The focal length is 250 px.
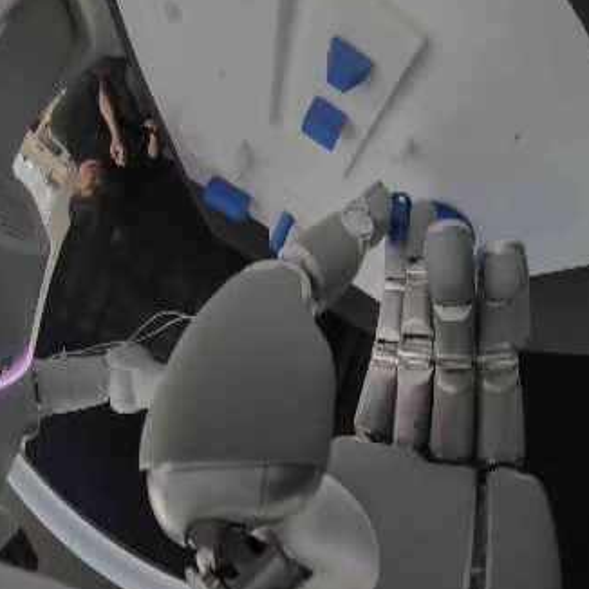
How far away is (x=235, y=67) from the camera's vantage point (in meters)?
0.132

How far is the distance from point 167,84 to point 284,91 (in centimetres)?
13.4

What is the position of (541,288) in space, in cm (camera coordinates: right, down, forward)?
(21.4, -0.5, 13.8)

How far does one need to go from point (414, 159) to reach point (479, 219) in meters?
0.060

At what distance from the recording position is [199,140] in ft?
0.700

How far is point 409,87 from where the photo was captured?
9.4 cm

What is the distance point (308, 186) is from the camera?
0.727 feet

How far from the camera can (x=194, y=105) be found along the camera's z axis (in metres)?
0.193

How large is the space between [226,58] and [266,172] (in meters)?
0.115

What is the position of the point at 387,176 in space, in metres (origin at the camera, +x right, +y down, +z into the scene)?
(0.064, -0.068, 0.155)

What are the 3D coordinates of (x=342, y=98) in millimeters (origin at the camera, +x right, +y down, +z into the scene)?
(23, -87, 116)

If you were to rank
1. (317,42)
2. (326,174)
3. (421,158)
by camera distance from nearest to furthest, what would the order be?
(317,42), (421,158), (326,174)

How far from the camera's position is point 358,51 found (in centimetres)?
8.8

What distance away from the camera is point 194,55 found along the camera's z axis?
5.40 inches

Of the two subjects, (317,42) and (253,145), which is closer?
(317,42)

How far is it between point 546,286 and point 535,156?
0.411 ft

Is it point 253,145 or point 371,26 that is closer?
point 371,26

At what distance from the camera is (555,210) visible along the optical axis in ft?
0.266

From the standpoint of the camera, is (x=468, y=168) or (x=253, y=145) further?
(x=253, y=145)

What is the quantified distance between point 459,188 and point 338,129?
0.271 ft

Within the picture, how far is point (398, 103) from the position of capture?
0.344 feet

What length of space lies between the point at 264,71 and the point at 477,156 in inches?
5.13

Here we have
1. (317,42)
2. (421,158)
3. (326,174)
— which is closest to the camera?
(317,42)
